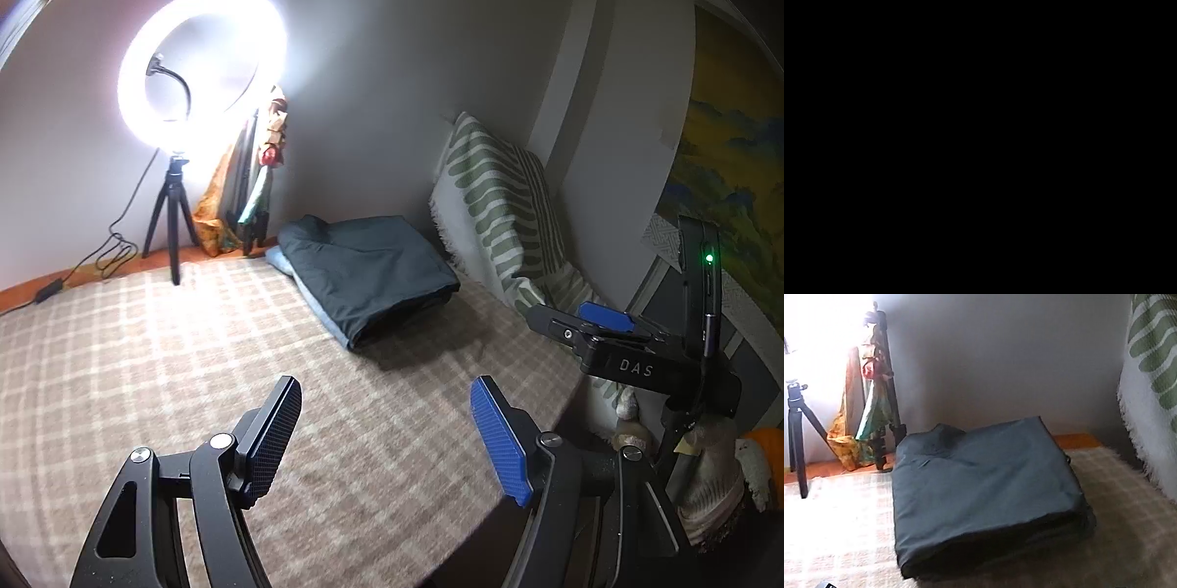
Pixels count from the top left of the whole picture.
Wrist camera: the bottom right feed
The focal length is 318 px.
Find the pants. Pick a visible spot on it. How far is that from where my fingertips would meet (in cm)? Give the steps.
Where the fingertips would meet: pixel (967, 570), depth: about 12.9 cm
Pants: pixel (988, 491), depth: about 39.4 cm
Forward = object depth - fingertip depth = 39.4 - 12.9 = 26.5 cm
Right of the fingertips: about 2.8 cm
Down from the fingertips: about -2.5 cm
Total distance = sqrt(forward^2 + right^2 + down^2) = sqrt(26.5^2 + 2.8^2 + (-2.5)^2) = 26.8 cm
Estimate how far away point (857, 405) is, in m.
0.565
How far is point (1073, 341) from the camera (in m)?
0.656
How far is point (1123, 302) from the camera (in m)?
0.627
